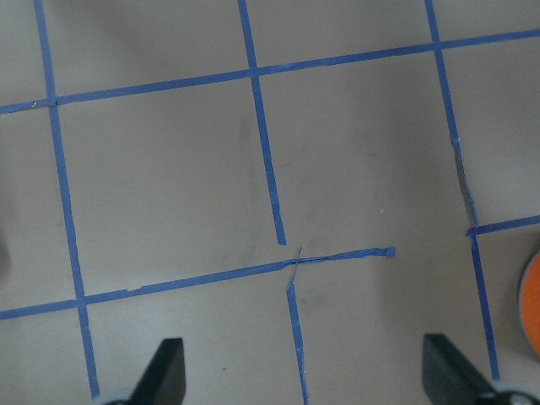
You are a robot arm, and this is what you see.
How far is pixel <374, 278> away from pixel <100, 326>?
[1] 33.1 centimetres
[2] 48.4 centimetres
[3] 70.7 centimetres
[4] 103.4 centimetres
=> 1
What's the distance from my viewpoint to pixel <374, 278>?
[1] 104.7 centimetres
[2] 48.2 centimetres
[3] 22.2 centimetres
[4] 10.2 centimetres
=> 2
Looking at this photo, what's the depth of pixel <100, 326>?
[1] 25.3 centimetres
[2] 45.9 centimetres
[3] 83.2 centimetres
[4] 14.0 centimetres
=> 2
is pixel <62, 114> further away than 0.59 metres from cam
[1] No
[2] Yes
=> 1
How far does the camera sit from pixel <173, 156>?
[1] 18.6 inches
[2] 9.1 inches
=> 1
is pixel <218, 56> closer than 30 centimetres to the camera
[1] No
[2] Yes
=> 1
